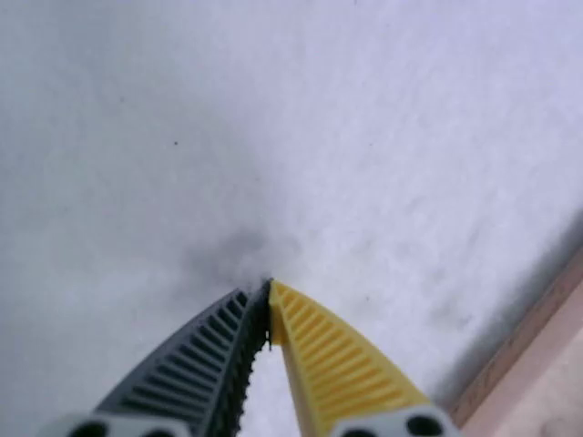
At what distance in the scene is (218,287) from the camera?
0.410ft

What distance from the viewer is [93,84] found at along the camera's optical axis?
11.5 centimetres

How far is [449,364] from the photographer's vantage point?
0.13m

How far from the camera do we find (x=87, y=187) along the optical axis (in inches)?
4.71

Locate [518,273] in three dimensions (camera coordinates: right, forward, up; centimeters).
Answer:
(6.9, 12.5, -1.7)

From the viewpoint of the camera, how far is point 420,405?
79 millimetres

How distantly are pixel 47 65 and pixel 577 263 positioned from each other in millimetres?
163

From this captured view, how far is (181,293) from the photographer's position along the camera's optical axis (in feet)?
0.41

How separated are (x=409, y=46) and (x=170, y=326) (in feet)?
0.35

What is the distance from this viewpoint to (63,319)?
0.13m

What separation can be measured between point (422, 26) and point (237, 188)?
68 millimetres

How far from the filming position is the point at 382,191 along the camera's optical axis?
120 mm

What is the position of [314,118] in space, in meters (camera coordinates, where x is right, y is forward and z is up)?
(0.007, 0.116, 0.028)

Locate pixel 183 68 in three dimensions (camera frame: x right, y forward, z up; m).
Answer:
(-0.030, 0.114, 0.041)

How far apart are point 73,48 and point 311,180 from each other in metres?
0.07

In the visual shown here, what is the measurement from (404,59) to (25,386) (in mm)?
152

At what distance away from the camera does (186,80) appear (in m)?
0.12
